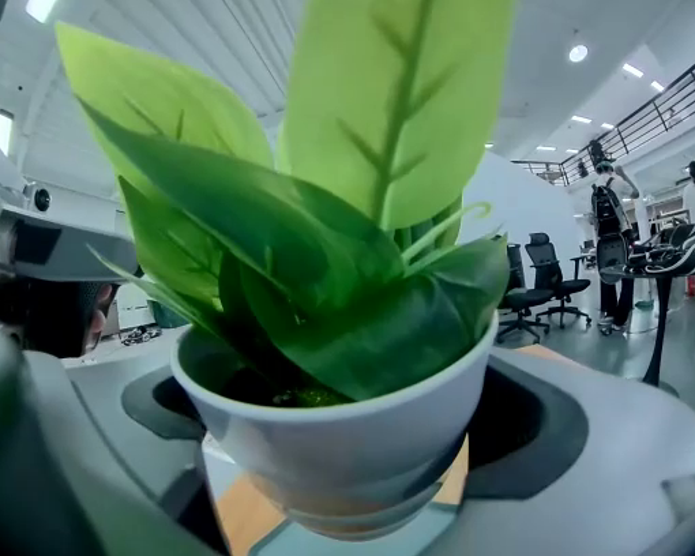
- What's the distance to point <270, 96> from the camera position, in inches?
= 58.8
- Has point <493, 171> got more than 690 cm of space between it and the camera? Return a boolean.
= false
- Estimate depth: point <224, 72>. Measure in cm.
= 108.8
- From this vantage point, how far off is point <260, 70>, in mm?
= 1161
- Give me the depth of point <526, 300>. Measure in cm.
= 167.9
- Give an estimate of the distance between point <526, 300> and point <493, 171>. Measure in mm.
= 3335
